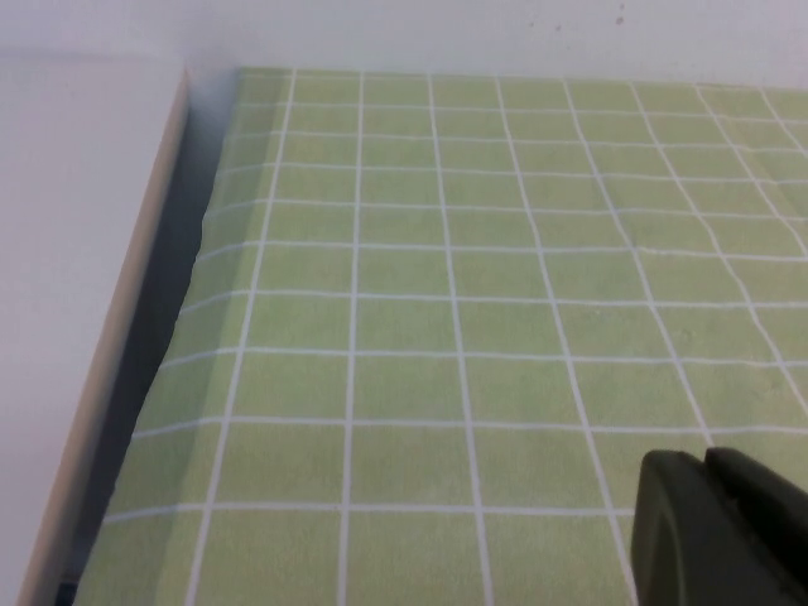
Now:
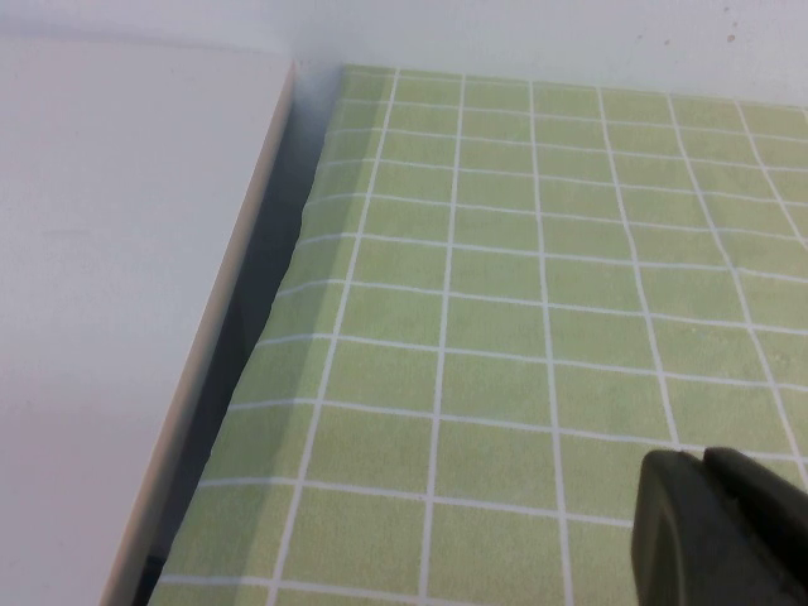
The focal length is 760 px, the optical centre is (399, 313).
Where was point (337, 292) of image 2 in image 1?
[242, 303]
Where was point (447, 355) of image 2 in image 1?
[357, 358]
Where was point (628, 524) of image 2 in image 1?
[543, 512]
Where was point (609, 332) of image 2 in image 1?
[517, 321]
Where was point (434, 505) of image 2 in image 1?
[350, 514]
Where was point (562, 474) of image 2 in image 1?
[477, 468]
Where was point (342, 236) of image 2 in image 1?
[245, 245]
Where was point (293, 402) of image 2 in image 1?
[199, 422]
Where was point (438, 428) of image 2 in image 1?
[351, 434]
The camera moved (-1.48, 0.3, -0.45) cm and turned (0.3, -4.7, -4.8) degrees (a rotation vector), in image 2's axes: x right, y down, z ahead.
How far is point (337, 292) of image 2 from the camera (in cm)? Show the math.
Same point in image 1: (242, 303)
Lens distortion: small
Without the rotation = (242, 303) rotated by (-0.3, 4.7, 4.8) degrees = (307, 297)
Shift in x = 307 − 337 = -30 px
Pixels from centre = 307 − 399 = -92 px
Depth = (focal length × move right − pixels from centre × move ahead) / shift = (760 × (-1.48) − (-92) × (-0.45)) / (-30) = (-1124.8 − 41.4) / (-30) = -1166.2 / (-30) = 38.9 cm
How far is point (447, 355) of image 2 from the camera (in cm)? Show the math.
Same point in image 1: (357, 358)
Lens distortion: small
Without the rotation = (357, 358) rotated by (-0.3, 4.7, 4.8) degrees = (416, 361)
Shift in x = 416 − 447 = -31 px
Pixels from centre = 416 − 399 = 17 px
Depth = (focal length × move right − pixels from centre × move ahead) / shift = (760 × (-1.48) − 17 × (-0.45)) / (-31) = (-1124.8 − (-7.65)) / (-31) = -1117.15 / (-31) = 36.0 cm
